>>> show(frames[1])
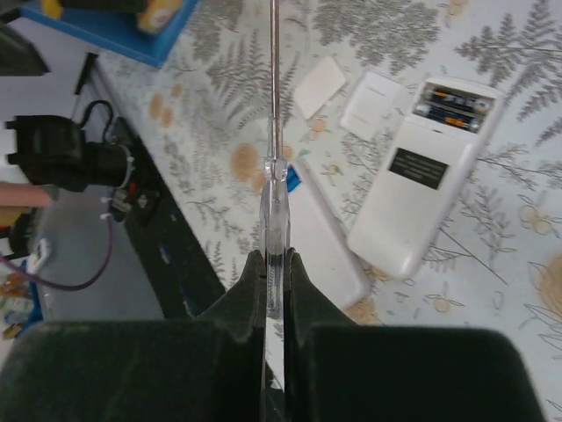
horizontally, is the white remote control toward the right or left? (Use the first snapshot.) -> right
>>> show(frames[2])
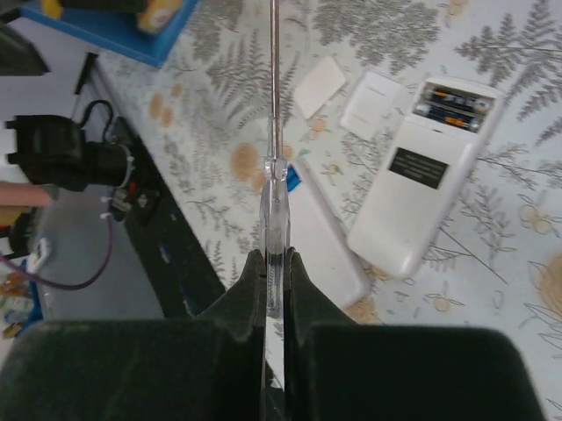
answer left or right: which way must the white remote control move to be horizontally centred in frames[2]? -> left
